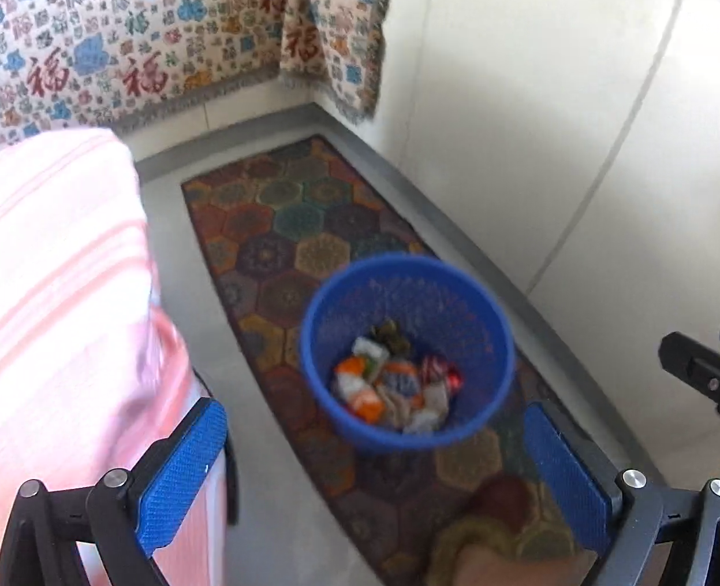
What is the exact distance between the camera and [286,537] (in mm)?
466

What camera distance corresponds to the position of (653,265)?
1.200 feet

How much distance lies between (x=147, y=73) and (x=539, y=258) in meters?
1.001

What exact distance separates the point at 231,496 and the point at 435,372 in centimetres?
40.1

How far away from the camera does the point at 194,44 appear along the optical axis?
2.231 feet

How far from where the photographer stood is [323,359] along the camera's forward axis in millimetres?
508

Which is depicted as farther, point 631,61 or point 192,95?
point 192,95

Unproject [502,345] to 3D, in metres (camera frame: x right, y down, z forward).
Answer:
(0.174, 0.064, 0.411)

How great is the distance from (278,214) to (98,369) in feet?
2.527

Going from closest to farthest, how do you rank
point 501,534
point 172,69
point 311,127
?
point 501,534 → point 172,69 → point 311,127

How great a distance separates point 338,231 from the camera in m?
0.851

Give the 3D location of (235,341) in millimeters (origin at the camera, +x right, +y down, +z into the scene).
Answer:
(-245, 95, 669)

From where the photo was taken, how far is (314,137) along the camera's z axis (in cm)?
110.9

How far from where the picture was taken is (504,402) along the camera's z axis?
0.605 meters

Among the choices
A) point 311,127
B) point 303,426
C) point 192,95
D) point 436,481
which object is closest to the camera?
point 436,481

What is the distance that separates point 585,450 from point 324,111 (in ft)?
4.057

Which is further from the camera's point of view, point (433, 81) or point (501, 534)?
point (433, 81)

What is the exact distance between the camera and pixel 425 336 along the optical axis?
574mm

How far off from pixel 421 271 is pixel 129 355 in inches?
15.25

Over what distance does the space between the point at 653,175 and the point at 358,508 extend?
2.123 feet

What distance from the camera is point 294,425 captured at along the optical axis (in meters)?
0.579

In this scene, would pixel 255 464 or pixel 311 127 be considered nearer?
pixel 255 464

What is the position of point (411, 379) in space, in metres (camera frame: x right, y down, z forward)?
(0.081, 0.137, 0.548)
